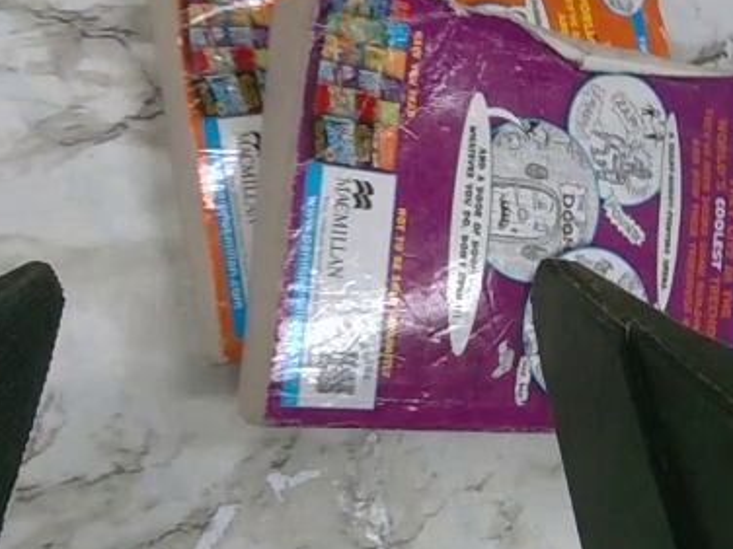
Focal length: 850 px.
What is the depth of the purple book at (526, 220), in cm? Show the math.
Physical size ≈ 12.4 cm
Endpoints: (507, 428), (545, 31)
Size in pixels = sqrt((545 - 507)^2 + (428 - 31)^2) = 399 px
Depth = focal length * physical size / size in pixels = 850 * 12.4 / 399 = 26.4 cm
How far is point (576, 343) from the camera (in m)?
0.13
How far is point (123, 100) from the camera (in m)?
0.28
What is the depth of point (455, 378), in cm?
25.0
